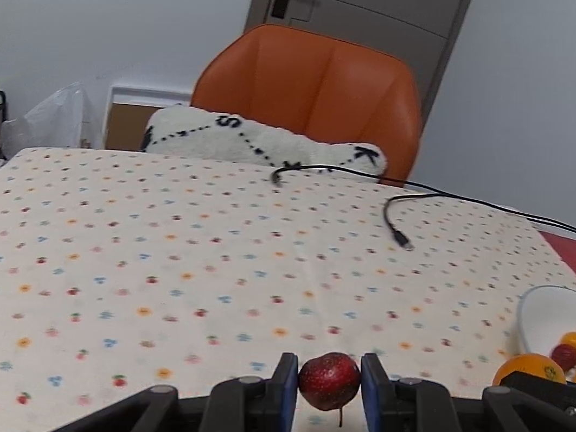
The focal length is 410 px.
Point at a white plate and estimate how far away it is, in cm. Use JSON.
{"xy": [548, 312], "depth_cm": 32.2}
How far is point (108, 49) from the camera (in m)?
1.229
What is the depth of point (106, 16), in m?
1.145
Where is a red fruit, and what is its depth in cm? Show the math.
Position in the image: (328, 378)
Endpoints: (320, 356), (339, 408)
Size in the image = sqrt((339 - 320)**2 + (408 - 356)**2) = 55 px
True size ~ 2.0 cm
Depth = focal length * true size / size in the image = 410 * 2.0 / 55 = 14.9 cm
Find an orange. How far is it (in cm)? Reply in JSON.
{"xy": [530, 363], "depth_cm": 16.5}
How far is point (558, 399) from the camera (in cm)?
12.7
